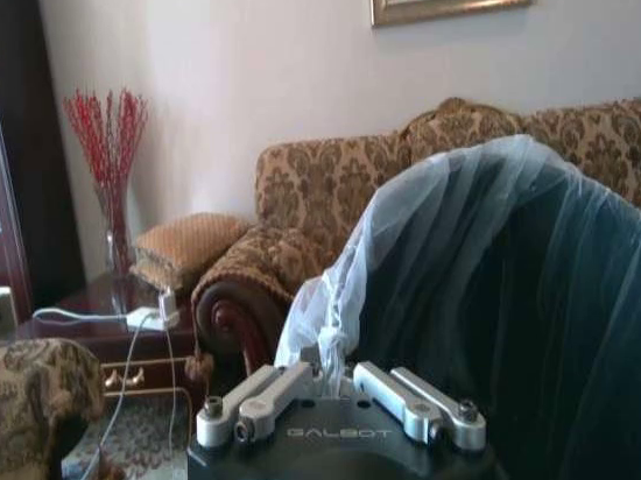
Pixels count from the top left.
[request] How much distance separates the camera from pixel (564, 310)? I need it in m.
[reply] 0.238 meters
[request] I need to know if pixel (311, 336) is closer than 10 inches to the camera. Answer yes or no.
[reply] Yes
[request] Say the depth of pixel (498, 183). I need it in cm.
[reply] 23.4 centimeters
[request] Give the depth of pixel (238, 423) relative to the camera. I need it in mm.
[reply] 124 millimeters
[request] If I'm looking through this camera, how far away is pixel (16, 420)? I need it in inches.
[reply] 29.8 inches
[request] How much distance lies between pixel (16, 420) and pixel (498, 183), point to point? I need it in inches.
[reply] 37.4 inches
